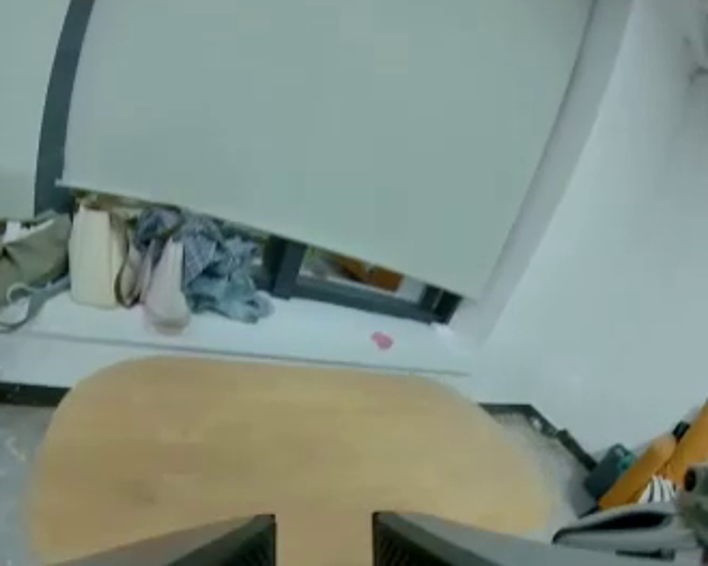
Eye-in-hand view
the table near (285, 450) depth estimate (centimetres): 44.4
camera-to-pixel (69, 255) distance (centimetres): 65.5
